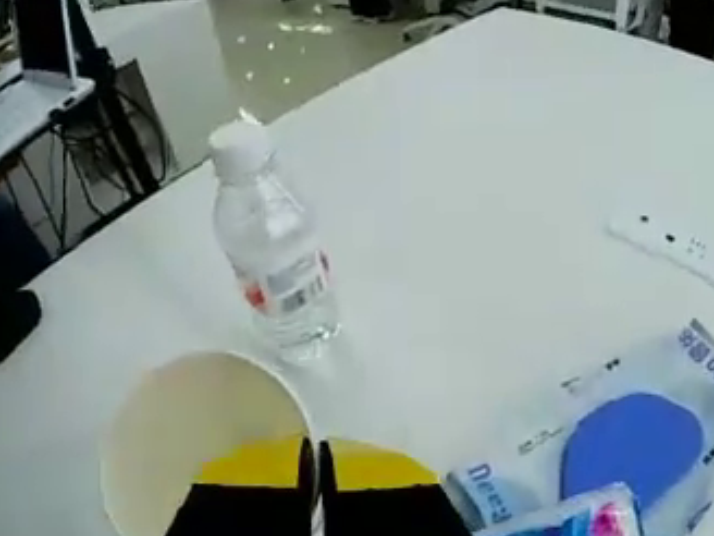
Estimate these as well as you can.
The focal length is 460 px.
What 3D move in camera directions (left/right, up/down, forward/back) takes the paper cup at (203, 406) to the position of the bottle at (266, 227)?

0.9 cm to the right, 6.0 cm up, 11.2 cm forward.

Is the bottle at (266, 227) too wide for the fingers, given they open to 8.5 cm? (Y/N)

N.

